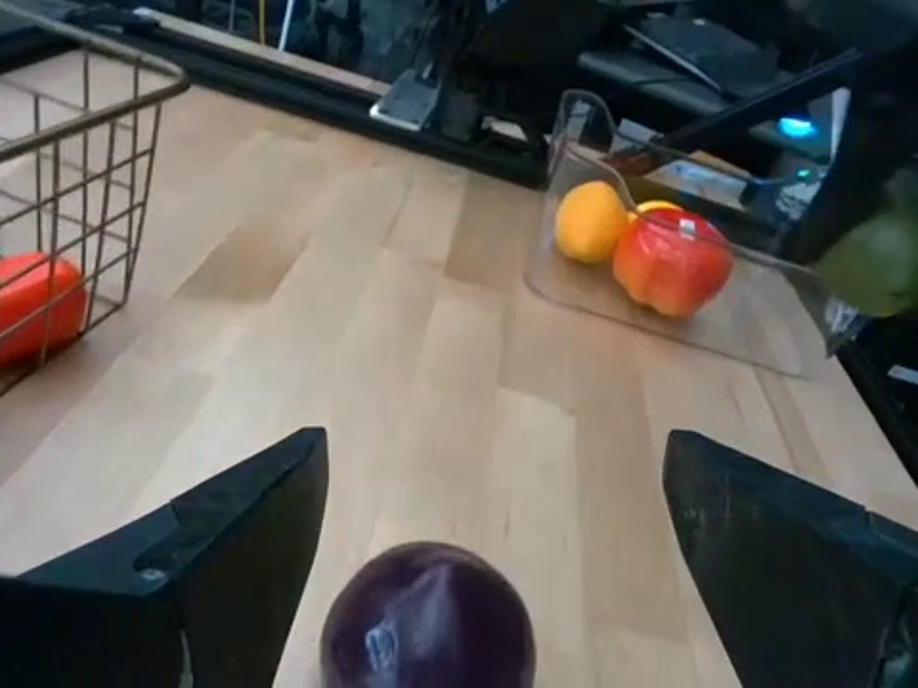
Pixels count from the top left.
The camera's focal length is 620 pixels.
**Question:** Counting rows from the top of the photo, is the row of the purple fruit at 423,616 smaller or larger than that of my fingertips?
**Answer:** Larger

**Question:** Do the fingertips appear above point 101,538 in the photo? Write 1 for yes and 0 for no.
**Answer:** 1

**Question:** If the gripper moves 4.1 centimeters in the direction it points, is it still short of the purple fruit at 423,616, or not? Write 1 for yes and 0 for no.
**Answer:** 1

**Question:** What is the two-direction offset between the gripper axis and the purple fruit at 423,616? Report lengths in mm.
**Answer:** Left by 16 millimeters and down by 86 millimeters

